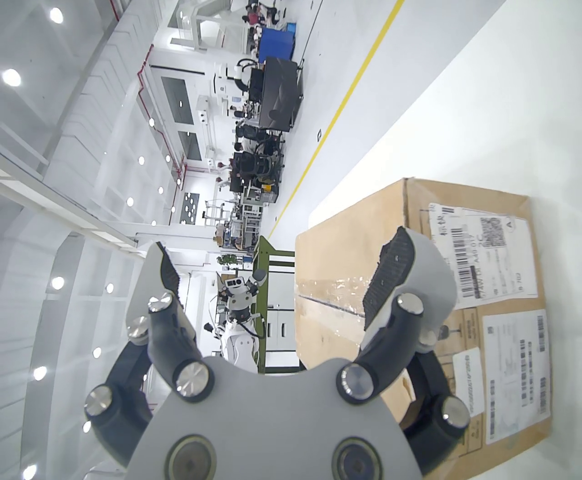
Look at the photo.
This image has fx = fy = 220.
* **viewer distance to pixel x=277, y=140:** 4.7 m
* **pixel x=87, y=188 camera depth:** 4.0 m
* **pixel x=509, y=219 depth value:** 0.2 m
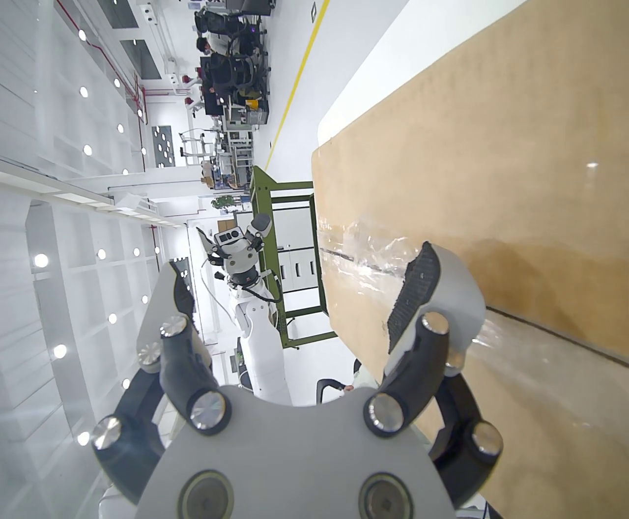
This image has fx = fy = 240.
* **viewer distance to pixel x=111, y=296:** 4.7 m
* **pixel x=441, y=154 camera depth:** 0.1 m
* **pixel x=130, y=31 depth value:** 4.4 m
